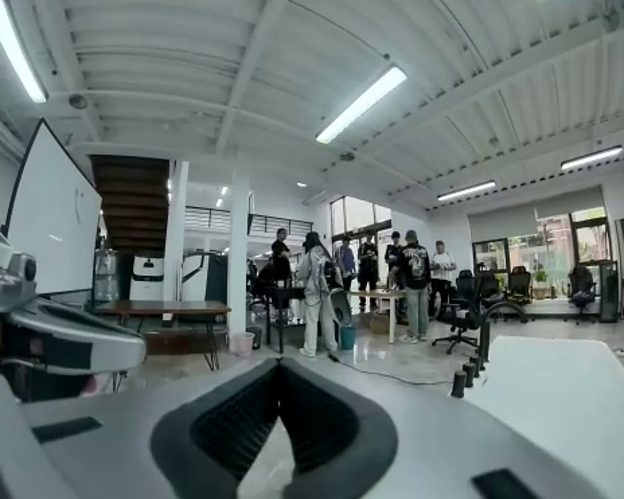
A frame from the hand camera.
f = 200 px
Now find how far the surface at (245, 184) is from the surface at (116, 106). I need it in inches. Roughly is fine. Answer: 79 inches
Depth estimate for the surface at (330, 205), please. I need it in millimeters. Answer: 7640 millimeters
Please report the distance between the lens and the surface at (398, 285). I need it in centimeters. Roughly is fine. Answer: 341 centimeters
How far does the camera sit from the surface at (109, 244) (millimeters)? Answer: 2898 millimeters
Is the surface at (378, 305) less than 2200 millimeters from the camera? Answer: No
